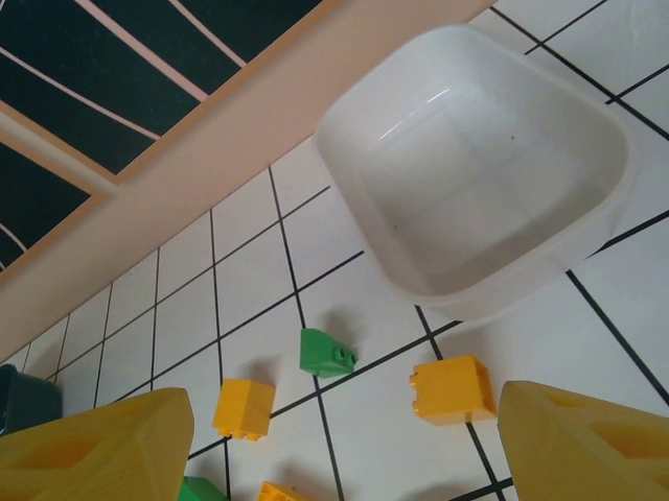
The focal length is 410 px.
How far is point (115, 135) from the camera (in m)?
0.440
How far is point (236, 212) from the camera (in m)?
0.506
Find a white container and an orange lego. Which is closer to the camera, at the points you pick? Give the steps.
White container: pixel (484, 176), depth ~ 33.5 cm
Orange lego: pixel (452, 386), depth ~ 24.0 cm
Compare the depths: 24.0 < 33.5
Closer: orange lego
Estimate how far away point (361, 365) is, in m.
0.315
